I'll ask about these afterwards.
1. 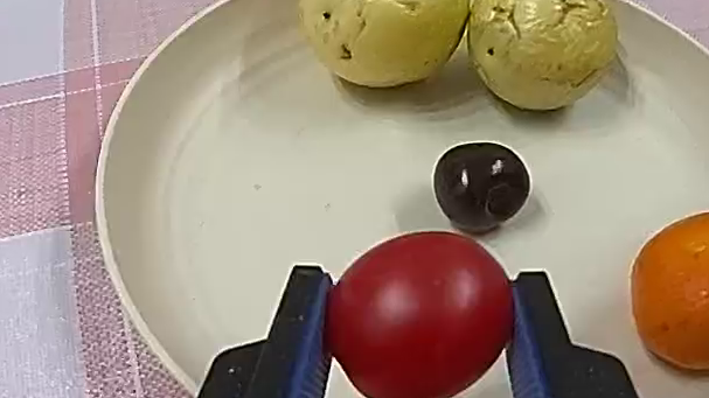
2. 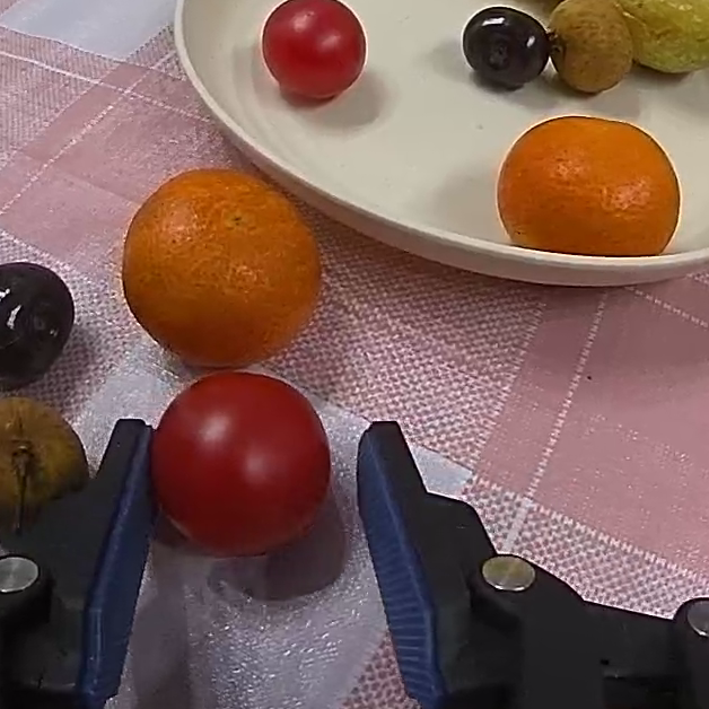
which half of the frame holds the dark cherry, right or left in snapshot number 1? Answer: Right
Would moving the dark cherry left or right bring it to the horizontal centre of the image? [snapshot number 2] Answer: Right
